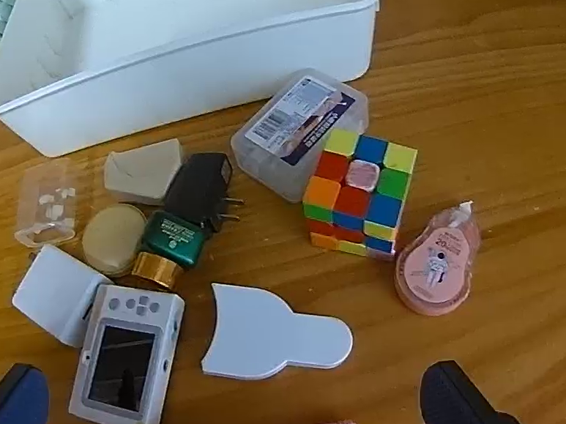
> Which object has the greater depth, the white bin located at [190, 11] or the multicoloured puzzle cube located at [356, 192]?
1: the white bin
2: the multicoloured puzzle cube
1: the white bin
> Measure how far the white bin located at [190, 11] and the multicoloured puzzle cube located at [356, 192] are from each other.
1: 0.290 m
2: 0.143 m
1: 0.290 m
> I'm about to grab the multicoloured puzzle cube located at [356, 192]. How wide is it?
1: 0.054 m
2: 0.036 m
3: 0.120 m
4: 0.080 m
1: 0.054 m
